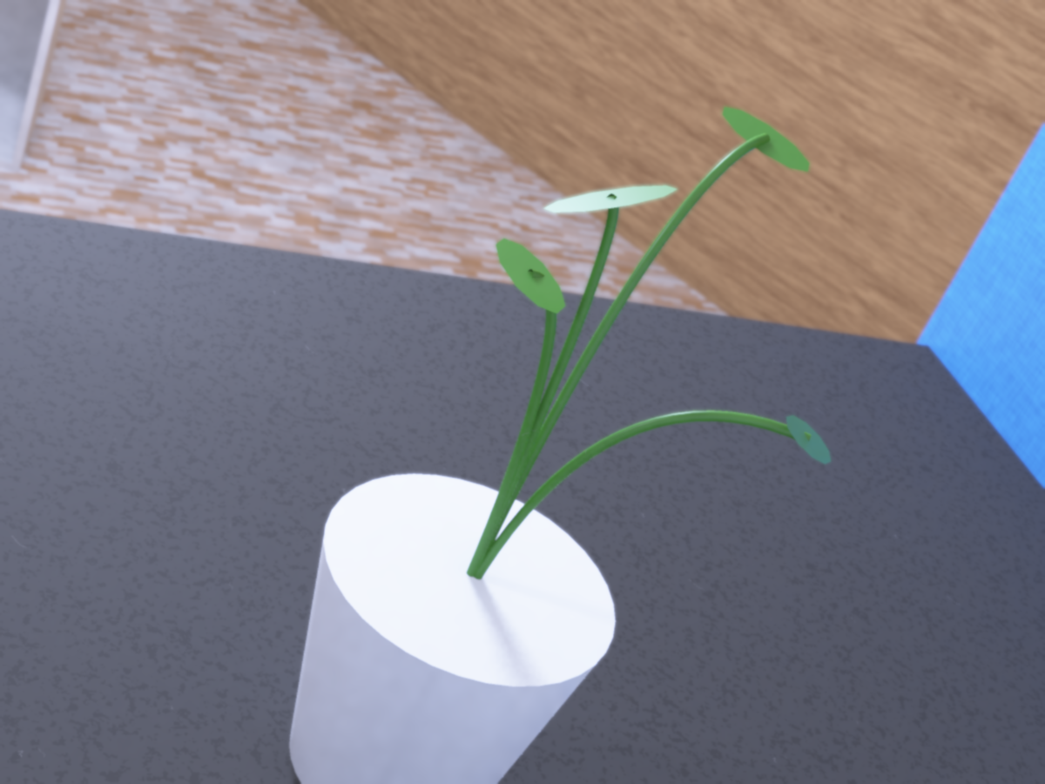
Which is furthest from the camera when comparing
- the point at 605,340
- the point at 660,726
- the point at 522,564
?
the point at 605,340

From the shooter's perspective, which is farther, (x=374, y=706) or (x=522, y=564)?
(x=522, y=564)

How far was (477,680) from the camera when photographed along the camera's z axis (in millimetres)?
626

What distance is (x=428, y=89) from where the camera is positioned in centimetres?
345.8

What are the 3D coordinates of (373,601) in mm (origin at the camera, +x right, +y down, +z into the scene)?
(-55, 77, 640)

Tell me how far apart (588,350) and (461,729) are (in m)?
0.15

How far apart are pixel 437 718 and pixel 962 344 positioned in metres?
0.70

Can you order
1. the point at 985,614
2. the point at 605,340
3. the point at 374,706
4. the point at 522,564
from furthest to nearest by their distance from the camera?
the point at 605,340 → the point at 985,614 → the point at 522,564 → the point at 374,706

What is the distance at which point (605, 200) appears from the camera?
58.1 cm

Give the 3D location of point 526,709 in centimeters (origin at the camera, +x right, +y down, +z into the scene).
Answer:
(0.1, 11.8, 64.7)

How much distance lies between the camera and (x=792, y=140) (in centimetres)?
299.7

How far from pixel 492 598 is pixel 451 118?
2.82m

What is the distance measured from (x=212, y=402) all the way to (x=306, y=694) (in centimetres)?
24.8

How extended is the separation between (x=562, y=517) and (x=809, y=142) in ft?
7.11

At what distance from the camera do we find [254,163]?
297.1 cm

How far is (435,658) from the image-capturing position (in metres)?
0.63

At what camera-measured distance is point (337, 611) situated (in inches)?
25.38

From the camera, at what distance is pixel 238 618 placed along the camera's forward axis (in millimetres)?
768

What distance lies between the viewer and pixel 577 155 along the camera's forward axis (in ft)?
10.75

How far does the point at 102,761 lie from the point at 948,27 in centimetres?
238.5

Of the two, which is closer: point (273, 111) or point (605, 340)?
point (605, 340)

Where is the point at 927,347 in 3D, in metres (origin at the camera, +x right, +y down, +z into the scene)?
(0.295, -0.033, 1.266)
